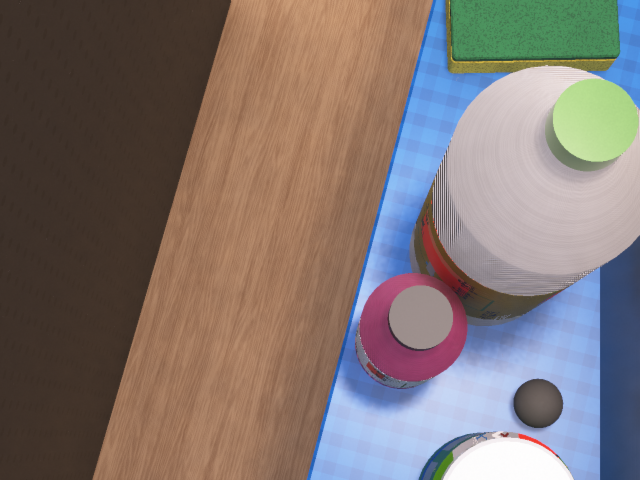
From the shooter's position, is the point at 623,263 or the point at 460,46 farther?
the point at 460,46

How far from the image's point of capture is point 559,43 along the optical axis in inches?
28.77

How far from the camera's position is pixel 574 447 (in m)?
0.724

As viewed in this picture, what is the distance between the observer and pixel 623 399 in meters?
0.671

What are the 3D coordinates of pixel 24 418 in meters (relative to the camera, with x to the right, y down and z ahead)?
(-0.270, 0.163, 1.136)

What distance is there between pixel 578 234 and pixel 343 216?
113.8cm

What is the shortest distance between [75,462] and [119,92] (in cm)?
48.0

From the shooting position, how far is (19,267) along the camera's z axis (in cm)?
99.0

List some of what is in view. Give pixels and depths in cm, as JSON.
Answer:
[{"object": "bottle", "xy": [531, 192], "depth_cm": 47.3}]

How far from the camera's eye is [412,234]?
0.730m

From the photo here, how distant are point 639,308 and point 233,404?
0.994 metres

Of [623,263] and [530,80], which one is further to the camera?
[623,263]

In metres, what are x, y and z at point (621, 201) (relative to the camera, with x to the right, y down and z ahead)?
(0.116, -0.015, 0.480)

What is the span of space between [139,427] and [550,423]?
95.2 centimetres

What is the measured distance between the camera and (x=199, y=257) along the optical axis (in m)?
1.612

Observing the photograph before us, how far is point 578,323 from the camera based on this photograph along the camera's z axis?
2.412ft

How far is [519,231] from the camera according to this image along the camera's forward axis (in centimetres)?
49.0

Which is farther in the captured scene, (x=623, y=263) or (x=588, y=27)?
(x=588, y=27)
